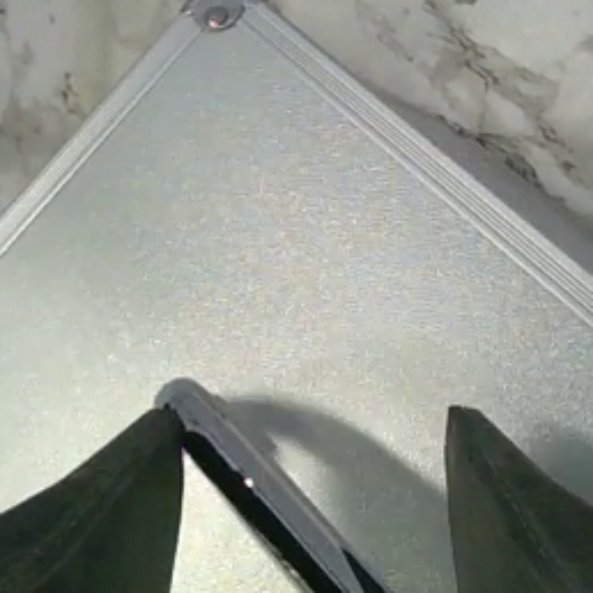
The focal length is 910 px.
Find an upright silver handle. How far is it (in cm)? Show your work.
Position in the image: (302, 522)
Edges: (308, 592), (353, 553)
Size in pixels = √((353 - 308)² + (592 - 553)²) = 60 px
Actual size ≈ 1.1 cm
Distance = focal length · actual size / size in pixels = 910 · 1.1 / 60 = 16.7 cm
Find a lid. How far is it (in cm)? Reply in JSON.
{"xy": [302, 212], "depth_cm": 19.8}
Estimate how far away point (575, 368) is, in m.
0.172
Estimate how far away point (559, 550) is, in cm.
8.5
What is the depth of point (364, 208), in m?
0.193
